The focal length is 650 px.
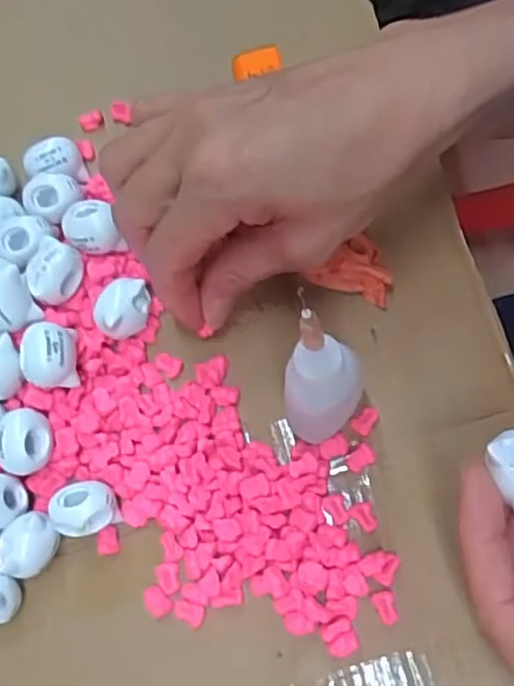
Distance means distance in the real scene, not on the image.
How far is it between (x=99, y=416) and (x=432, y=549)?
143 mm

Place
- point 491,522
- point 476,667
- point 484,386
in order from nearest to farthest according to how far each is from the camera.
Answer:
point 491,522, point 476,667, point 484,386

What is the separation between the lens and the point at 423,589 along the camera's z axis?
22.9cm

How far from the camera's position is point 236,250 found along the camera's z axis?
9.90 inches

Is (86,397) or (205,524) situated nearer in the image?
(205,524)

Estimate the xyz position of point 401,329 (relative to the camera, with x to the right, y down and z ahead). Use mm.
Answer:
(61, -5, 273)

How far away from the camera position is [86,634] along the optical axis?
24.5cm

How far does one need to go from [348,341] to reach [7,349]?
0.458ft

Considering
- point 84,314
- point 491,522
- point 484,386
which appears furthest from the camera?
point 84,314

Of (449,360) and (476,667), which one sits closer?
(476,667)

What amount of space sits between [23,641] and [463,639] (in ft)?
0.558

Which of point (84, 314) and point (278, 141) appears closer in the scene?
point (278, 141)

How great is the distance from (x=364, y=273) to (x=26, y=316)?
14.0 centimetres

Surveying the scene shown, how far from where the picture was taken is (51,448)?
0.853 ft

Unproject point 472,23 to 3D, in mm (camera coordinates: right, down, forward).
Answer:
(77, -112, 244)

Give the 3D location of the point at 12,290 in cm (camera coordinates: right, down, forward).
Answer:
(-9.7, -2.0, 26.7)

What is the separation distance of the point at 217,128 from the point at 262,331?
0.091 meters

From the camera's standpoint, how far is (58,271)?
0.897 ft

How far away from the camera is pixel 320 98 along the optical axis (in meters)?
0.225

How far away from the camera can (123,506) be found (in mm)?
258

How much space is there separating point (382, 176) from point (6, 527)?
0.626 feet

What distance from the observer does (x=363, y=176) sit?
0.223 metres

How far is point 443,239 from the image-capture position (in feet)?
0.922
